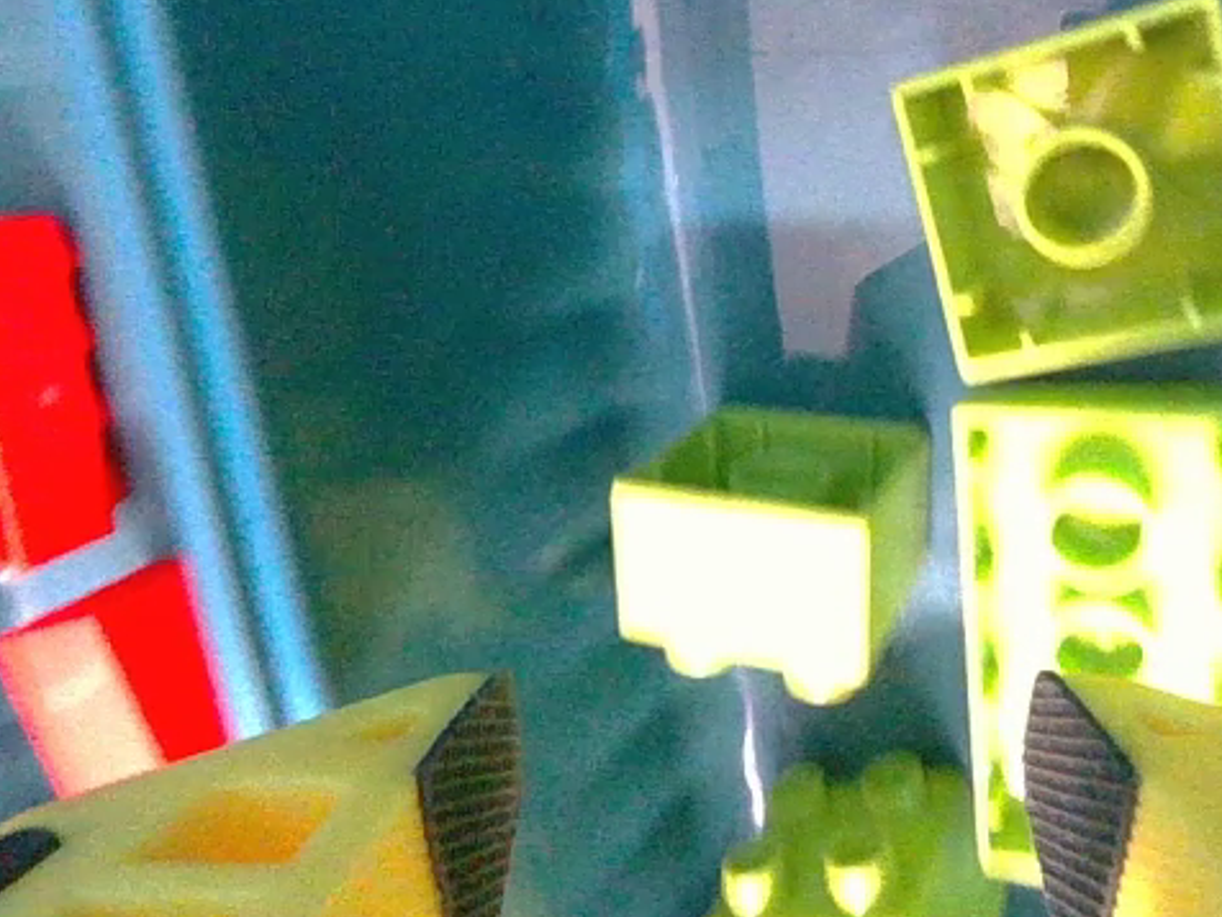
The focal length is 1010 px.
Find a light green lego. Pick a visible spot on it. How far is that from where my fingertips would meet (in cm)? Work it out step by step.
Where the fingertips would meet: pixel (770, 722), depth ≈ 9.3 cm
Light green lego: pixel (1087, 178), depth ≈ 10.7 cm
Forward = object depth − fingertip depth = 10.7 − 9.3 = 1.4 cm
Right of the fingertips ≈ 3.4 cm
Down from the fingertips ≈ -5.3 cm
Straight-line distance = √(forward² + right² + down²) = √(1.4² + 3.4² + (-5.3)²) = 6.5 cm
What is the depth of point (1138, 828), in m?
0.07
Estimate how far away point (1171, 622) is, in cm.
11.6
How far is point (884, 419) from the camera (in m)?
0.14
